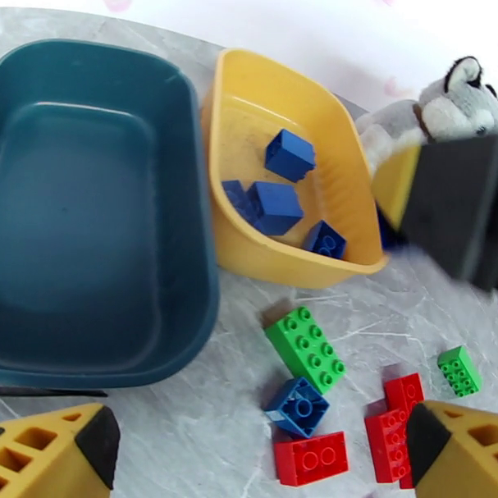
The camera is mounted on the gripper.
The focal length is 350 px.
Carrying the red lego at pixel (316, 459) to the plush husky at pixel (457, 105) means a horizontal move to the right in the frame.
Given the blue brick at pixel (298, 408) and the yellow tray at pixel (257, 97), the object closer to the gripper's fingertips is the blue brick.
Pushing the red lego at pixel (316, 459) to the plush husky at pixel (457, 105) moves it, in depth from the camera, farther
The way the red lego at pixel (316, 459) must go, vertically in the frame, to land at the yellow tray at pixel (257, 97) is up.
